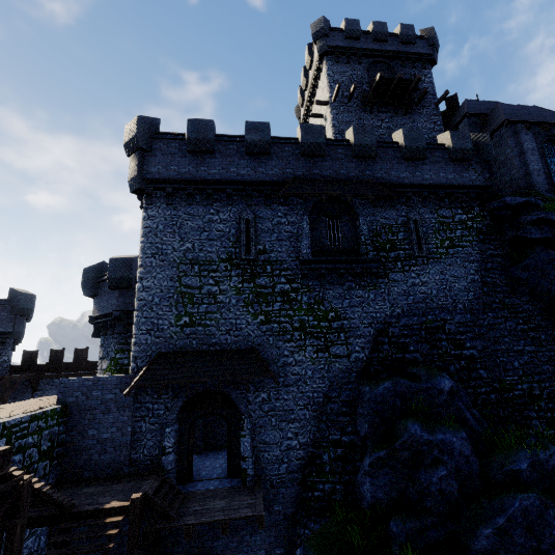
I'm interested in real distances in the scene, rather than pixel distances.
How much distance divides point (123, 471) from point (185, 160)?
14332mm

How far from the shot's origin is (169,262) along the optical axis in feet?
54.1

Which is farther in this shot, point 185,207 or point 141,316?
point 185,207

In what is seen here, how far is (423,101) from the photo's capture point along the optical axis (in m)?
27.0

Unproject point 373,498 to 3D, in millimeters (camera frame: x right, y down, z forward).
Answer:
(3509, 7922, 12244)

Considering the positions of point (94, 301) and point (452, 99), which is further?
point (452, 99)

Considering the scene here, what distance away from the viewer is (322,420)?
15326 millimetres

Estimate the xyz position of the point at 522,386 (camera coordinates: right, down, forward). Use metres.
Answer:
(11.87, 5.25, 15.66)

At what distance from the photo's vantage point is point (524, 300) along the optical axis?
1705 centimetres

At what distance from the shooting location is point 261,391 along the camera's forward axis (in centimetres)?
1554

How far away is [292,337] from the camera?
16171mm

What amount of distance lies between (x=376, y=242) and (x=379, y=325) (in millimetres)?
4438

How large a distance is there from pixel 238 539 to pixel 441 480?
8.47 metres

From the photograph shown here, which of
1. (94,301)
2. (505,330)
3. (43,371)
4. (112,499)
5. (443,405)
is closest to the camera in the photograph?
(112,499)

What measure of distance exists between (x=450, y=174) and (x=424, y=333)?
31.2ft

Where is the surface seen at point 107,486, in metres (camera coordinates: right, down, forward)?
(-6.27, 7.70, 13.28)

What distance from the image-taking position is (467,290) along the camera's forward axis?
687 inches

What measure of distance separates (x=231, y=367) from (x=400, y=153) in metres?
15.0

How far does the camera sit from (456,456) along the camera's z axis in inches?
464

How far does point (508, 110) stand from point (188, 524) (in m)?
28.9

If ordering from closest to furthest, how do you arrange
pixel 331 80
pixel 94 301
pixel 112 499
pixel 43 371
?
1. pixel 112 499
2. pixel 94 301
3. pixel 331 80
4. pixel 43 371

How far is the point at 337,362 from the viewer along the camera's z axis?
52.8ft

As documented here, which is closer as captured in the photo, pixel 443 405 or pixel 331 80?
pixel 443 405
